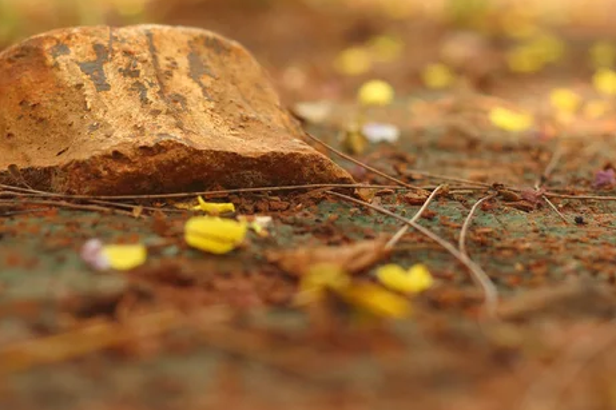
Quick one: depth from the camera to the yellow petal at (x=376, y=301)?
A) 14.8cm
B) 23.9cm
B
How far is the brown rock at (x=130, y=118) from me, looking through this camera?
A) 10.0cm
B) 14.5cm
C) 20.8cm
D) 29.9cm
D
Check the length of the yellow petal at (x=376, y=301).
1.4cm
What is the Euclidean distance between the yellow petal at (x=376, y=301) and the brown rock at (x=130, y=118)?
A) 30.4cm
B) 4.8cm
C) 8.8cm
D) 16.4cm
C
